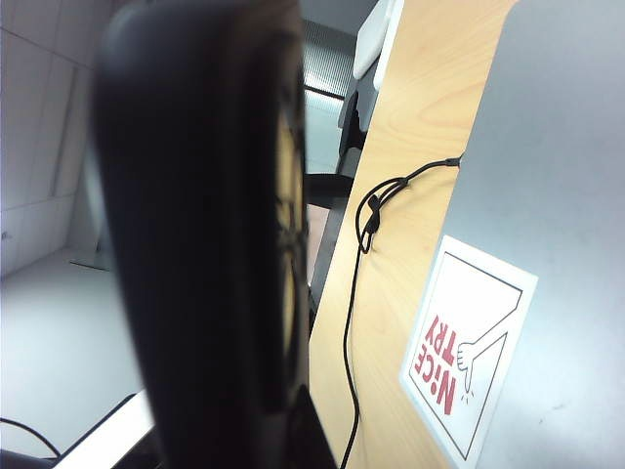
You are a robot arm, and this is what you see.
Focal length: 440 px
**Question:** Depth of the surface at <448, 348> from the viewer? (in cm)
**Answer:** 22.5 centimetres

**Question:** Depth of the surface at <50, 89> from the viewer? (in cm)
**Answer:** 380.3 centimetres

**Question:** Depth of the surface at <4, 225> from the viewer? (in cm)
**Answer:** 369.0 centimetres

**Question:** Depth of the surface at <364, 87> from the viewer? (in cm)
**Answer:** 335.1 centimetres

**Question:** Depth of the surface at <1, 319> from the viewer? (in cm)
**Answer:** 341.9 centimetres

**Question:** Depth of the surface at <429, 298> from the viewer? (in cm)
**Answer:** 25.9 centimetres

